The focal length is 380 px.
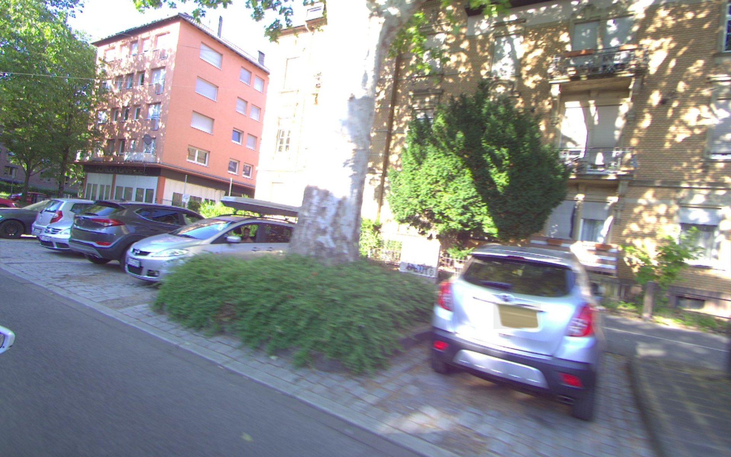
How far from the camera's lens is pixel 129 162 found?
1210 inches

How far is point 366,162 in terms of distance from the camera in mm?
6533

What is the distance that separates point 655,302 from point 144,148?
3304 cm

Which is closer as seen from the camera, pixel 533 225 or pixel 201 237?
pixel 201 237

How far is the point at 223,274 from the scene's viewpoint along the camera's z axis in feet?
17.3

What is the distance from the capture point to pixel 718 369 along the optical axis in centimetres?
623

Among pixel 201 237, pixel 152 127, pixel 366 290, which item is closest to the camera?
pixel 366 290

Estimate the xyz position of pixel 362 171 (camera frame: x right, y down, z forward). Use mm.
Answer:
(-83, -1117, 6459)

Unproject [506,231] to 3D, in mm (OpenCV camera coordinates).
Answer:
(4564, -234, 12343)

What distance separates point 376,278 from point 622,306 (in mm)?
9983

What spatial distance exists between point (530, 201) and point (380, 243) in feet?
19.8

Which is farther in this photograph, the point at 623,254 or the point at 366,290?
the point at 623,254

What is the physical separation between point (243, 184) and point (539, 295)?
36.6m

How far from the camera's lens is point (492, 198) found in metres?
12.3

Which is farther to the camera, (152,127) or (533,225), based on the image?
(152,127)

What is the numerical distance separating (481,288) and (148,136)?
111 ft

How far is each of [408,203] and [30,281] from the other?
409 inches

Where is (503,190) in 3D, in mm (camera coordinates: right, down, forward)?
(4253, -1439, 11743)

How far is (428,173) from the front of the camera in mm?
13006

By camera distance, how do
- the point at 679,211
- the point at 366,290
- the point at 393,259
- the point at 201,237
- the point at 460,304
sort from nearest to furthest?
the point at 460,304, the point at 366,290, the point at 201,237, the point at 679,211, the point at 393,259

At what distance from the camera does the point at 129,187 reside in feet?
106

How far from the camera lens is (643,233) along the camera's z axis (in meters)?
13.6

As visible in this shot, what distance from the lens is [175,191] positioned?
31227 mm
